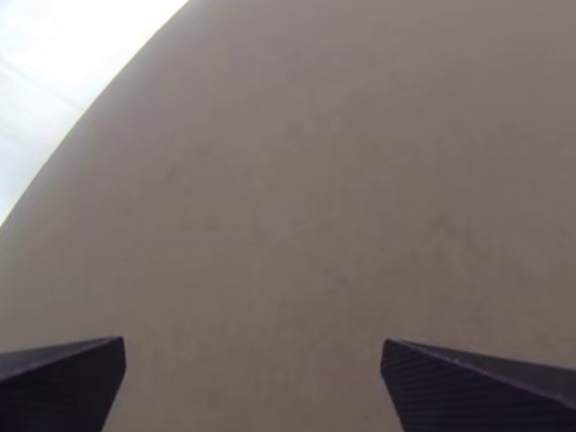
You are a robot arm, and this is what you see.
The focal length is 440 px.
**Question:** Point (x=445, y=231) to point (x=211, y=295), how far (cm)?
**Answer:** 15.2 cm

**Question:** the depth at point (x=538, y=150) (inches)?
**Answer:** 9.0 in

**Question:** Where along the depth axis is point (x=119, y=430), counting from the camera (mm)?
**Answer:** 279 mm

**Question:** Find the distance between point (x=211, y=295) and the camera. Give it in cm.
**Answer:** 28.3 cm

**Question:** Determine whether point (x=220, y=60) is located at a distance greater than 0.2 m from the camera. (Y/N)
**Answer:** Y

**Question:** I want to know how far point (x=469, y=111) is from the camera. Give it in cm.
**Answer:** 25.3 cm

